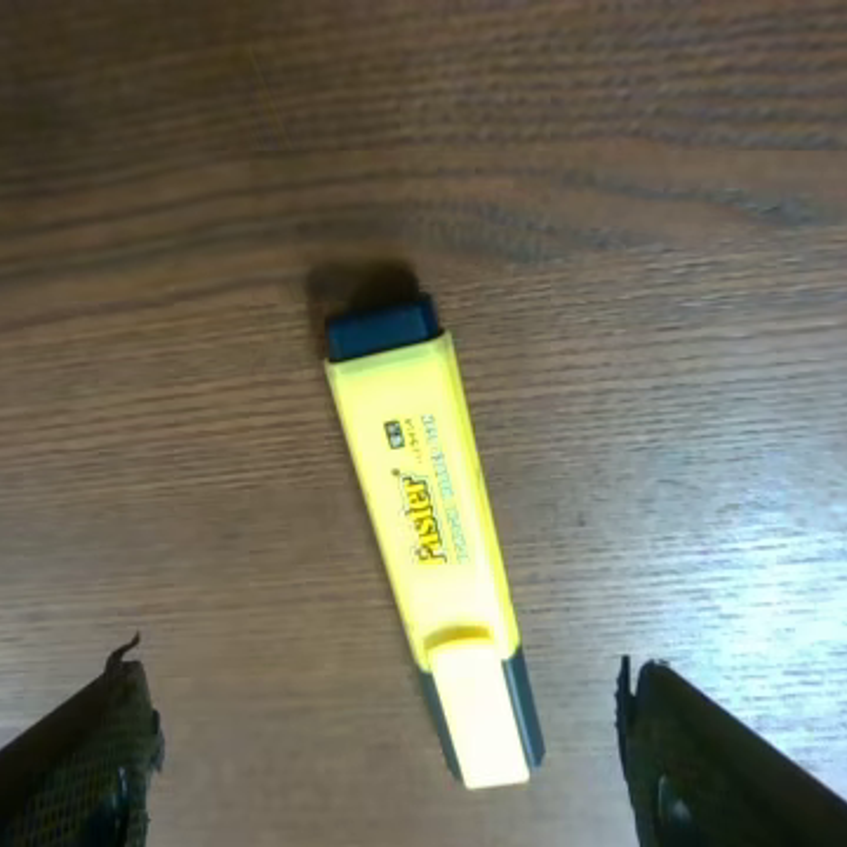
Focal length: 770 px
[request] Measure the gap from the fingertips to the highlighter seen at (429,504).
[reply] 66 mm, roughly.
